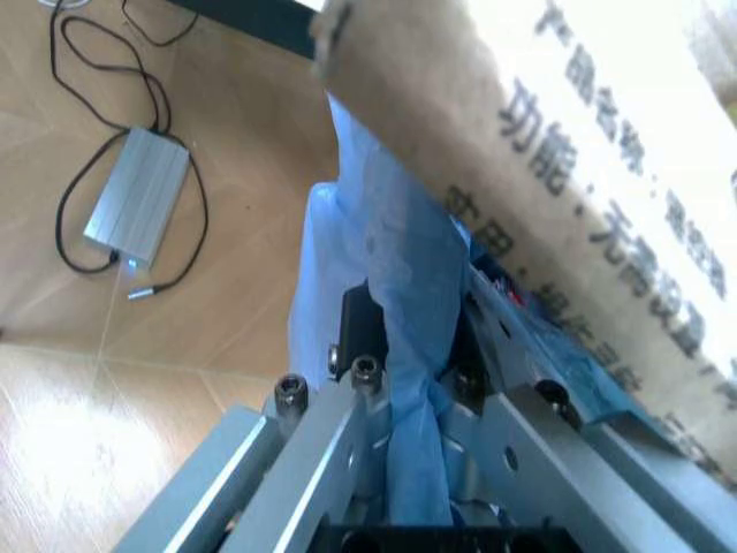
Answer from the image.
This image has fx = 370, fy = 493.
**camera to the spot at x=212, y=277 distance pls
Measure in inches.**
35.9

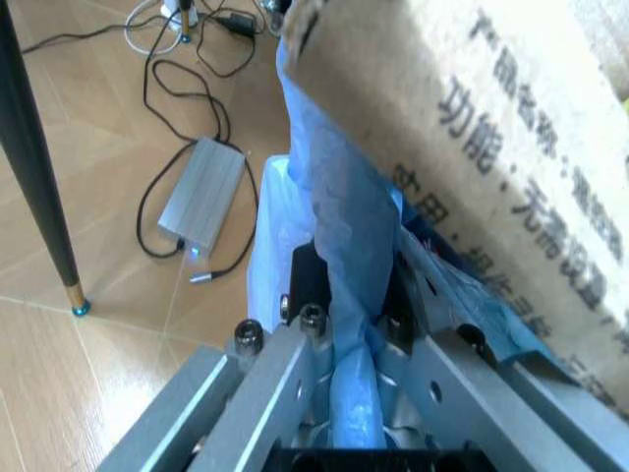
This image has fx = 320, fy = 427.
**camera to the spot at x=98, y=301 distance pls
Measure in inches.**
28.1

